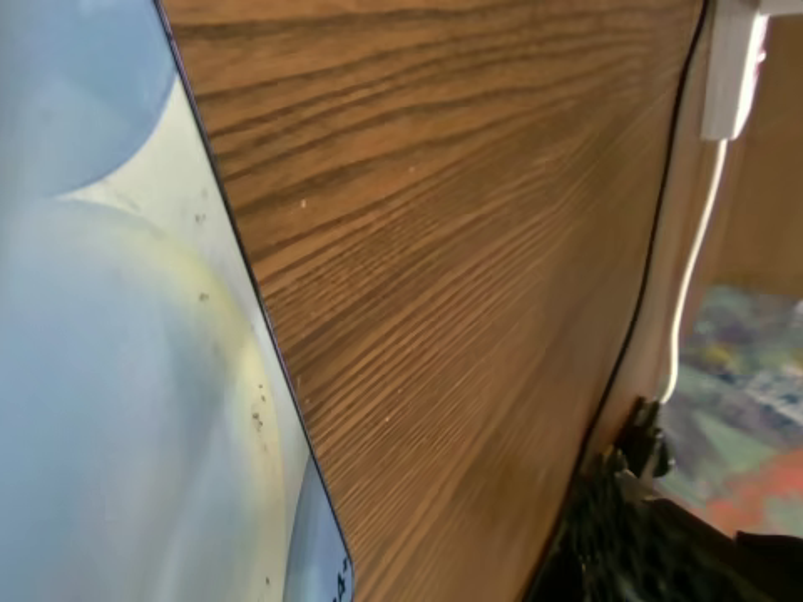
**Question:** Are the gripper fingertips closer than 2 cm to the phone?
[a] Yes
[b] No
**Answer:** b

